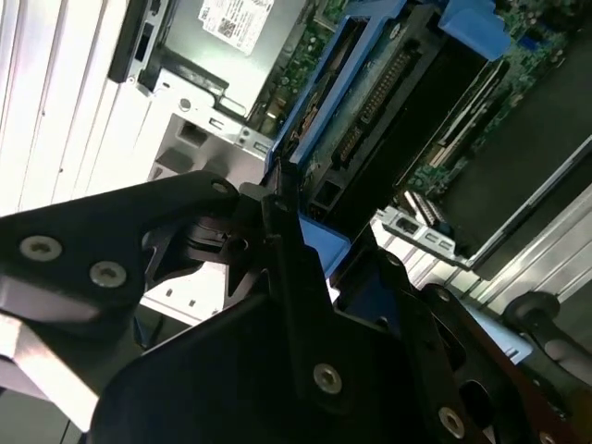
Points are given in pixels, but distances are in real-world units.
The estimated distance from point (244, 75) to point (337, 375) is 0.252 m.
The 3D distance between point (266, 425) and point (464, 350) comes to 0.066 m.
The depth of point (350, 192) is 0.131 m.
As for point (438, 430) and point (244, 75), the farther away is point (244, 75).
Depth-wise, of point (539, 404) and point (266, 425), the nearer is point (266, 425).
